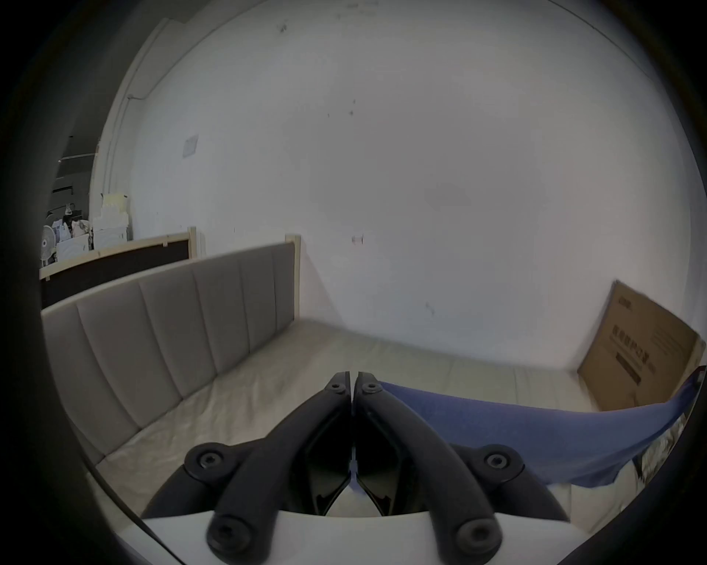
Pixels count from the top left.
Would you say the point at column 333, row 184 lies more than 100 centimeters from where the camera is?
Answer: No.
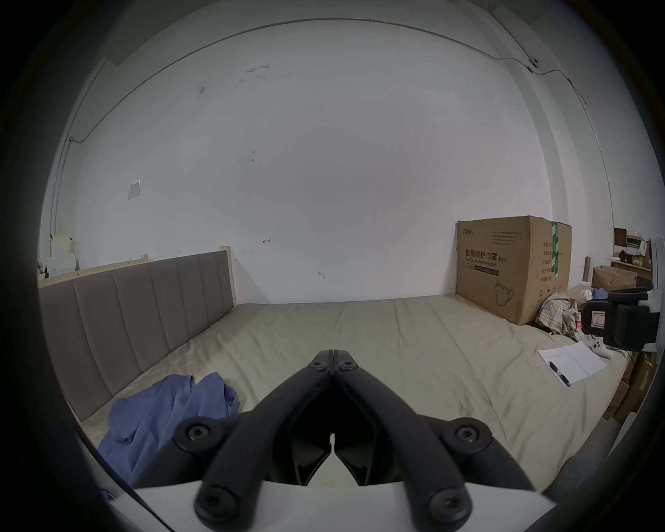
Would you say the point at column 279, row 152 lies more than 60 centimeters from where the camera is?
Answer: Yes.
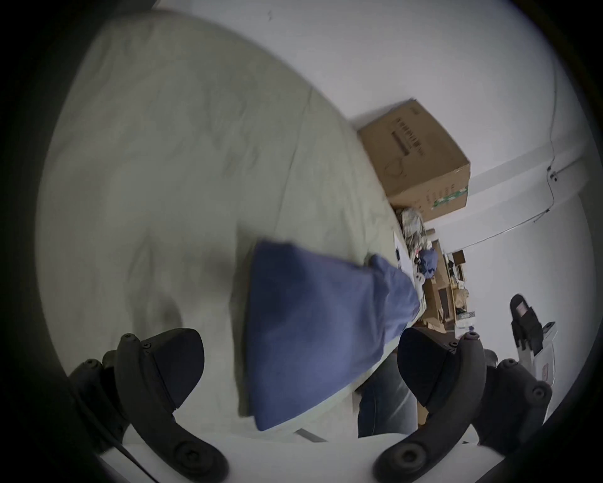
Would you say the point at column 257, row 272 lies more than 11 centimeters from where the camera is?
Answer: Yes.
